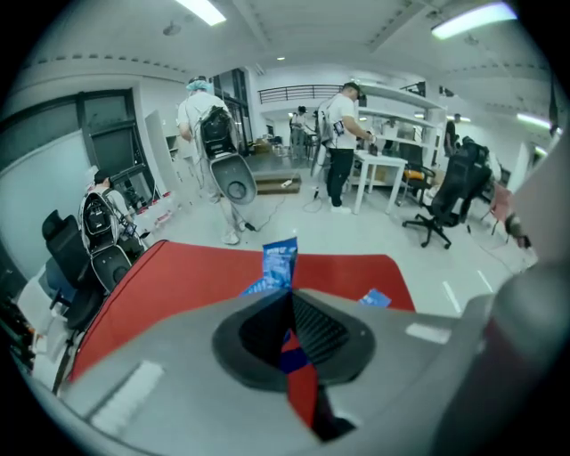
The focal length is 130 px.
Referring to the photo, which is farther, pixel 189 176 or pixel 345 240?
pixel 189 176

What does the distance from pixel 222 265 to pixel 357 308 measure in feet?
0.78

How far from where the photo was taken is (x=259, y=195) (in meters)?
2.44

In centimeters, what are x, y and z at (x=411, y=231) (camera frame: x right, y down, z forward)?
(158.3, 10.8, 133.9)

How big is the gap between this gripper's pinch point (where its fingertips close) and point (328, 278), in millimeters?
111

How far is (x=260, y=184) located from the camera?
103.35 inches

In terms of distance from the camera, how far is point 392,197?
1.53 metres

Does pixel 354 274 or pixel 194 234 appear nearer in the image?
pixel 354 274

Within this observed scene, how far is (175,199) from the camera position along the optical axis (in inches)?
75.46

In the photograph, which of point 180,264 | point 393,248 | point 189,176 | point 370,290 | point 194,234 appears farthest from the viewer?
point 189,176

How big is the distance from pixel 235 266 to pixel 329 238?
129.7 cm

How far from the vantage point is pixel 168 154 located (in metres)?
1.54

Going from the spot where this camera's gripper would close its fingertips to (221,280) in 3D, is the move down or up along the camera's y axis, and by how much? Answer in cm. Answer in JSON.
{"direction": "down", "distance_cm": 4.7}

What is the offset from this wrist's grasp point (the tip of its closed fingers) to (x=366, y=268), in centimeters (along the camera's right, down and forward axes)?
(12.7, 2.5, 9.3)

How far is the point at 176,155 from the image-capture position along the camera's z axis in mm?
1747

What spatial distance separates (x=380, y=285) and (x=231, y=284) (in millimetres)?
239

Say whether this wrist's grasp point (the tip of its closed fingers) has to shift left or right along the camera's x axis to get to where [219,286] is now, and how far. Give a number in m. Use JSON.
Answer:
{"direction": "left", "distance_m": 0.120}

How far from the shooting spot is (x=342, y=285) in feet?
0.61

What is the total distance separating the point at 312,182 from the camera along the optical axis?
2.83 metres

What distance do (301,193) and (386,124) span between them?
7.009ft

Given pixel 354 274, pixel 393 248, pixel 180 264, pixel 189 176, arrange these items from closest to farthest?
pixel 354 274, pixel 180 264, pixel 393 248, pixel 189 176

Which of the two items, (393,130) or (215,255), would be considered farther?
(393,130)

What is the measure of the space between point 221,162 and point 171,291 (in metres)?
1.10

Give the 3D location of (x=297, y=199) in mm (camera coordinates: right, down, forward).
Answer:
(169, -393, 2203)

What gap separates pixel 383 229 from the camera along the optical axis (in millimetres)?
1427

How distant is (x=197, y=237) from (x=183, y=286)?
5.493 ft

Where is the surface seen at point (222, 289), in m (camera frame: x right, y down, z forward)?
(-0.105, 0.108, 0.193)
